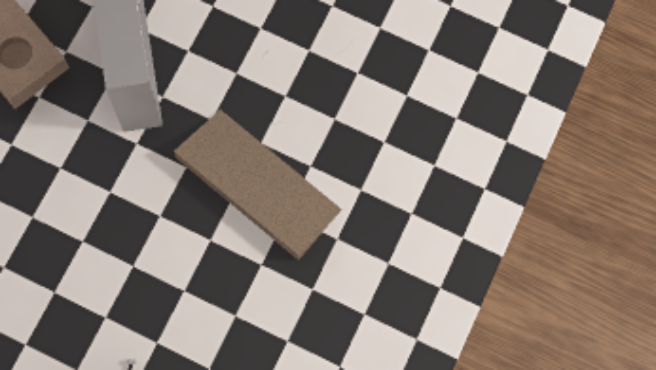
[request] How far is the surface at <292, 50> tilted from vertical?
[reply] Around 90°.
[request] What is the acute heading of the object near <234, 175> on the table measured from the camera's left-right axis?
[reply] Around 40°.
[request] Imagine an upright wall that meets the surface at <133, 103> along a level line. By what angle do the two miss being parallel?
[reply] Around 0°.
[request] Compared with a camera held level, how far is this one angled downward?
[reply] Around 75°.
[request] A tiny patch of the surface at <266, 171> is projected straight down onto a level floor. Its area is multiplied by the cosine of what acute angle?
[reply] Around 19°.
